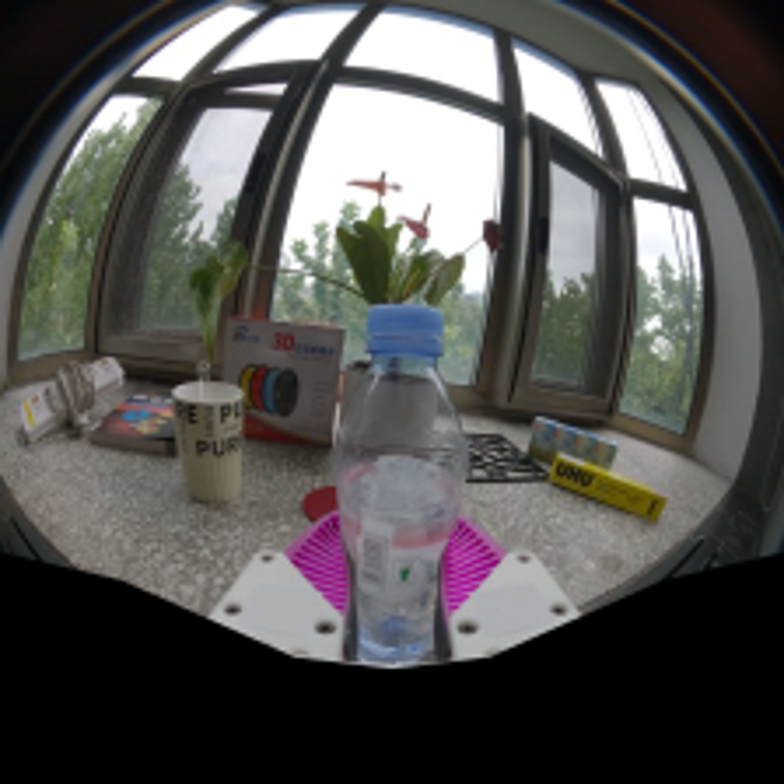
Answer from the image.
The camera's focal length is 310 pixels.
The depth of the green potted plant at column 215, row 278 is 0.405 m.
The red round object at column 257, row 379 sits 0.486 m from the camera.
